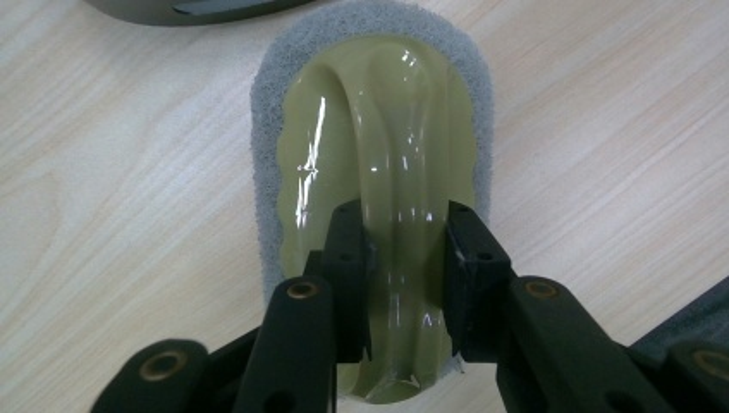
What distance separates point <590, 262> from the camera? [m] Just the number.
0.193

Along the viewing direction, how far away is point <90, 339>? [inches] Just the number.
7.0

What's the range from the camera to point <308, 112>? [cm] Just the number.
9.0

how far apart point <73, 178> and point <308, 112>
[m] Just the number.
0.133

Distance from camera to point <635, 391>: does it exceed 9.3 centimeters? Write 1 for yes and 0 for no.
0

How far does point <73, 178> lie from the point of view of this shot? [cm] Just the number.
16.0

